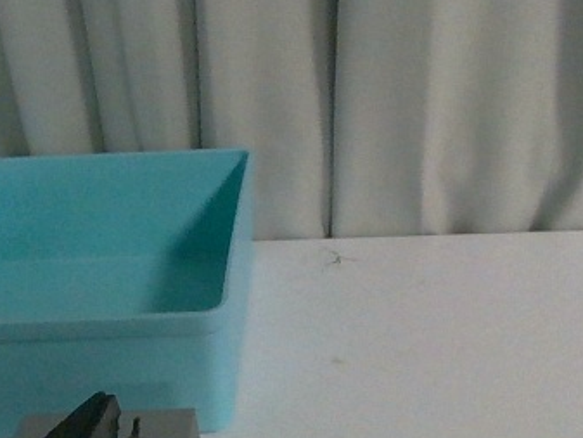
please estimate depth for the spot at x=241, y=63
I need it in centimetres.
55.8 cm
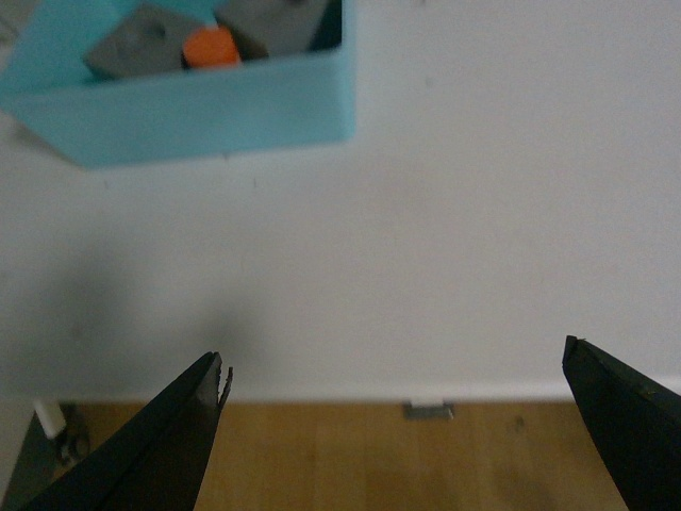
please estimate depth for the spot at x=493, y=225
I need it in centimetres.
34.6 cm
